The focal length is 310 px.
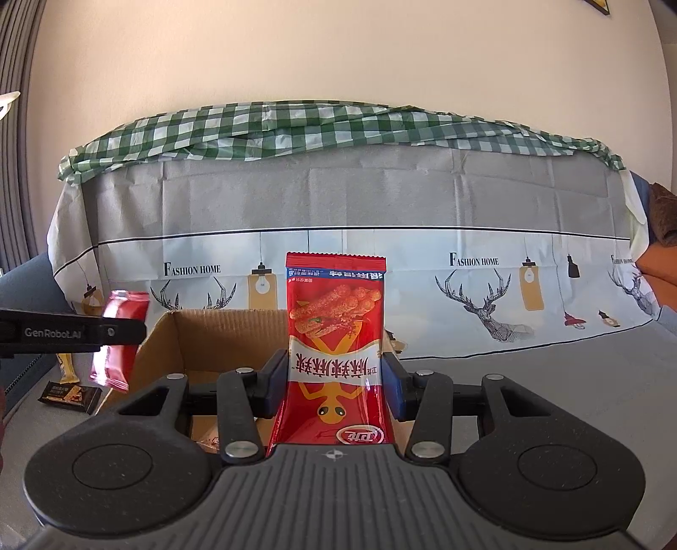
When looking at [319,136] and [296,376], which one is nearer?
[296,376]

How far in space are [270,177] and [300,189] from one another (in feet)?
0.22

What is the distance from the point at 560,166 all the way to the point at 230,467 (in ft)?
3.14

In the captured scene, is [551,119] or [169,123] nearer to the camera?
[169,123]

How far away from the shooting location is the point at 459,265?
65.7 centimetres

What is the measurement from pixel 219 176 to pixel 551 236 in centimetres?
80.1

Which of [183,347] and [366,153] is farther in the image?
[366,153]

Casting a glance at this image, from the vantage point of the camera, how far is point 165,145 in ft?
1.80

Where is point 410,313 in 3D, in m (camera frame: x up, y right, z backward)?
(-0.059, 0.149, -0.620)

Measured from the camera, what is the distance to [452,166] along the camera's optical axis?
638 mm

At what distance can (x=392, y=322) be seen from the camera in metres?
0.60

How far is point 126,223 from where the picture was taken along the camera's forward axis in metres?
0.57

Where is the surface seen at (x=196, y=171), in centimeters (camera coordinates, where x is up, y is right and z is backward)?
(23.5, -29.1, -58.5)

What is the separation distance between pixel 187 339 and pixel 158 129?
483mm

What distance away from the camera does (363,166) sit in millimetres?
625

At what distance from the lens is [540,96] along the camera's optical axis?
0.70 m

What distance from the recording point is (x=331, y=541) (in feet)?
0.12

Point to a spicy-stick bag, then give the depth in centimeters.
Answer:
(336, 355), 13.7 centimeters
